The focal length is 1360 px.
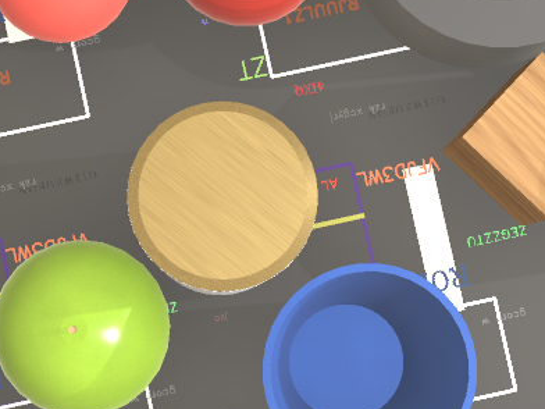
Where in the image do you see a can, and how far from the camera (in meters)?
(221,196), 0.465 meters

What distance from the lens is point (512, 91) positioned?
548 mm

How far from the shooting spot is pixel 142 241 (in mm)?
465

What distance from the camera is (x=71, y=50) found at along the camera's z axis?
589mm

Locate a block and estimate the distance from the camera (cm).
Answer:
(535,141), 54.7 cm

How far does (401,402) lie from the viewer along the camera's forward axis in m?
0.564

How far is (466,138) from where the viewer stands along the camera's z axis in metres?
0.546

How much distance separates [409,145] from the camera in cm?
59.3

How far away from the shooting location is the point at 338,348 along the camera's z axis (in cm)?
58.0

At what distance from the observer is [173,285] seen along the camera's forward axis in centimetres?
58.3
